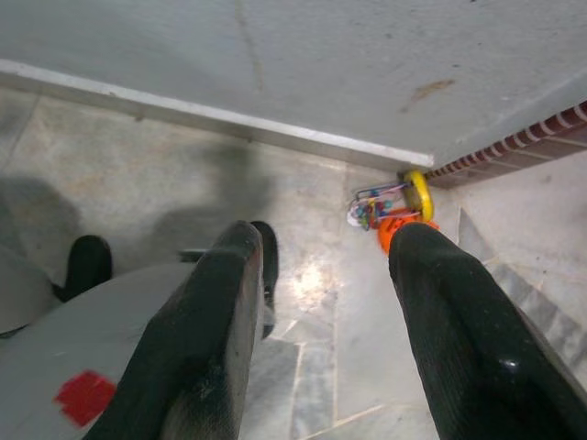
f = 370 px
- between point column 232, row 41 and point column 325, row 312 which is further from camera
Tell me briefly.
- Point column 325, row 312 is more distant.
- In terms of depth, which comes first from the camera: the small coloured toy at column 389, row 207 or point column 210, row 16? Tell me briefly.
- Going with point column 210, row 16.
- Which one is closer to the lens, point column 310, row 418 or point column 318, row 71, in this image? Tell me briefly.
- Point column 318, row 71.
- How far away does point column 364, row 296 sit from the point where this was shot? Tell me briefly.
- It's roughly 62.9cm from the lens.
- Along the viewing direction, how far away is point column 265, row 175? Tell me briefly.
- I'd say 62.7cm.
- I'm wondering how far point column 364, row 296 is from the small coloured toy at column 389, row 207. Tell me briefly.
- Somewhere around 15.7cm.
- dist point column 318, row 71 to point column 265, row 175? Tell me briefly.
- Close to 29.8cm.
